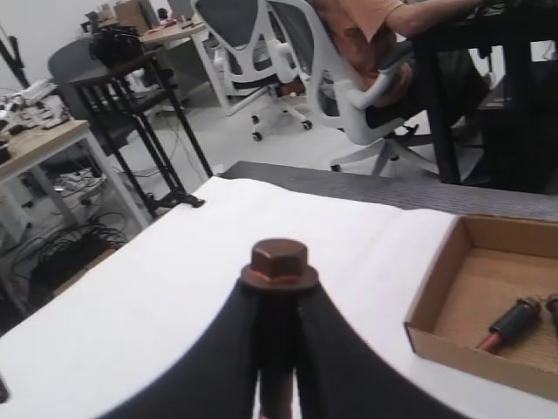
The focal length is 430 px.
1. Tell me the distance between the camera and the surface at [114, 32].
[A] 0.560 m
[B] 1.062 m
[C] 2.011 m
C
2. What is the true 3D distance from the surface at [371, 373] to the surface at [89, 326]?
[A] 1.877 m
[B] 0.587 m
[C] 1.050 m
B
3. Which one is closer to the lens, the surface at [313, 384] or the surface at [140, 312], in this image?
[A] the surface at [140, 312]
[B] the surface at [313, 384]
B
